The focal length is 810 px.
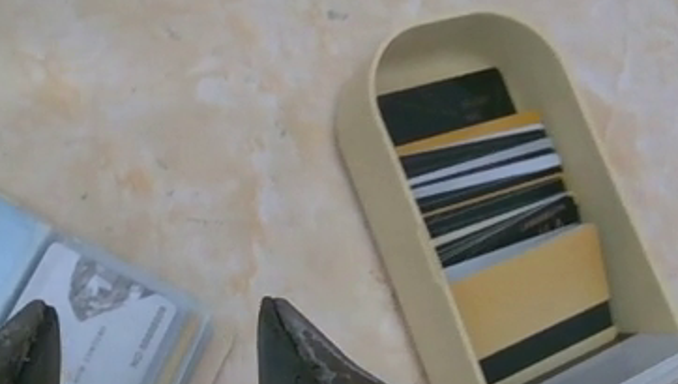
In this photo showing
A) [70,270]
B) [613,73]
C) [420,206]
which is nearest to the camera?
[70,270]

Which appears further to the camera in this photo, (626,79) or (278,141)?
(626,79)

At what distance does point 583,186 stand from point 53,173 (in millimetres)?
231

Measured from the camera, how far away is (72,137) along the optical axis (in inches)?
12.69

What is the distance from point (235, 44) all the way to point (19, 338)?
0.266 metres

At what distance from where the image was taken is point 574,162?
387mm

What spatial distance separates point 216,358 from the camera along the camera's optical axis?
322 millimetres

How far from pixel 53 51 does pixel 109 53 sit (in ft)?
0.080

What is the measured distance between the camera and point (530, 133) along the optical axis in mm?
388

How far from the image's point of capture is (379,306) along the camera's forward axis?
35.9 cm

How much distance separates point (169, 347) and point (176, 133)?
9.6cm

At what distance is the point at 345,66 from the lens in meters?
0.387

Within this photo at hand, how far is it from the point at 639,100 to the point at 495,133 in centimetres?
11.6

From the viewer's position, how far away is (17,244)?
0.957ft

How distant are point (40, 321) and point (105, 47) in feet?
0.774

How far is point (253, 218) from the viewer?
0.346 metres

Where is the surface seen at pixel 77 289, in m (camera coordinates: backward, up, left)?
(-0.289, -0.036, 0.097)

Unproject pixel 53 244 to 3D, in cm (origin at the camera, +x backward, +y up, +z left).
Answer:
(-29.1, -2.0, 10.7)

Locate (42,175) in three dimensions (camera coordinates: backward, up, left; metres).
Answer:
(-0.312, 0.007, 0.120)

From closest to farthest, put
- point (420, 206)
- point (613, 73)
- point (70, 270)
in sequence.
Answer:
point (70, 270)
point (420, 206)
point (613, 73)

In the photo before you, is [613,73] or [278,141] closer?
[278,141]

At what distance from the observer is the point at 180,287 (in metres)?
0.324
